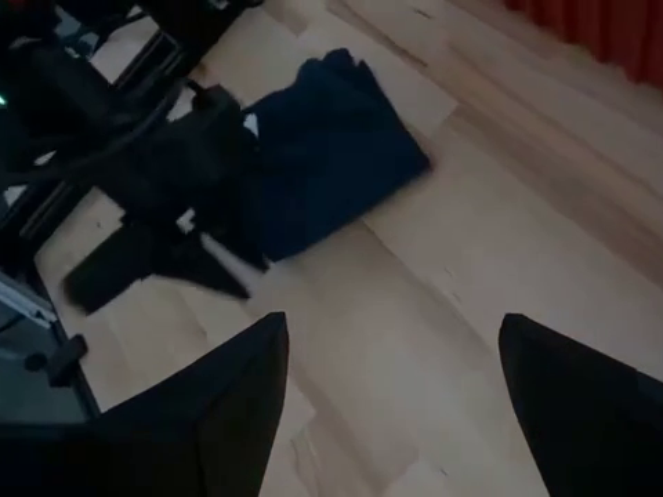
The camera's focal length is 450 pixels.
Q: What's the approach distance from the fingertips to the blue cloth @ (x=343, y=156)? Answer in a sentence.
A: In the gripper's forward direction, the gap from the tips to the blue cloth measures 0.334 metres.
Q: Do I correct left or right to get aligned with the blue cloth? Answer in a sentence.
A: To grasp the blue cloth, the jaws have to slide left.
